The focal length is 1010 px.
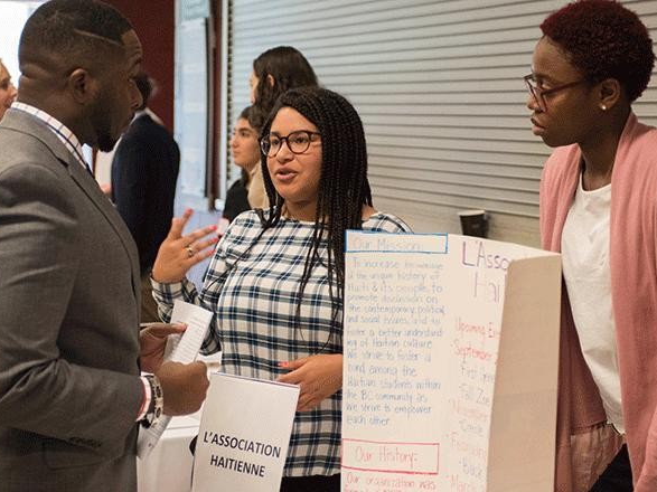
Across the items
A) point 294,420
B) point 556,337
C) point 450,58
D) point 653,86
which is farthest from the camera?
point 450,58

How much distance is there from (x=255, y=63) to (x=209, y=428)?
85.9 inches

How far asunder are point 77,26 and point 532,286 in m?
0.93

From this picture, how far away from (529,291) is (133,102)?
31.4 inches

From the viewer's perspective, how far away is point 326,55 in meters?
5.28

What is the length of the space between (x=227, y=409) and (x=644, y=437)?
89 cm

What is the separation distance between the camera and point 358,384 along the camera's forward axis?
6.63 ft

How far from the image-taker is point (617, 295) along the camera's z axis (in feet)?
6.60

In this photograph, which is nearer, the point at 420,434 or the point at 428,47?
the point at 420,434

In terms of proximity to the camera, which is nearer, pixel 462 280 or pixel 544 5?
pixel 462 280

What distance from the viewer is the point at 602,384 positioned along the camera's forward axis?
2149 millimetres

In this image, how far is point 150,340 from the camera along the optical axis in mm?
2141

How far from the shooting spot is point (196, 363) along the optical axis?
6.51 ft

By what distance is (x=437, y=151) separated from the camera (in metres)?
4.35

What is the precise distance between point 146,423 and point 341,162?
37.2 inches

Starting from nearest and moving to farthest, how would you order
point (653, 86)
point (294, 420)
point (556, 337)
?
point (556, 337)
point (294, 420)
point (653, 86)

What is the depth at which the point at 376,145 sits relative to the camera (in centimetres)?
480

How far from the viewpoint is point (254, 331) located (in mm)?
2449

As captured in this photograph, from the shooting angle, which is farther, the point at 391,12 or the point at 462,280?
the point at 391,12

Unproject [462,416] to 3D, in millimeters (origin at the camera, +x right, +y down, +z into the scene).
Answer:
(252, 321, 1895)

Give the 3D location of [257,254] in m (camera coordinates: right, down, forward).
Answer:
(-0.18, 0.02, 2.57)

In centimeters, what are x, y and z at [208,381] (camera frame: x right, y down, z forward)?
(-24, 28, 205)

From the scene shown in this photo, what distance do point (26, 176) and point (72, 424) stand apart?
0.41 metres
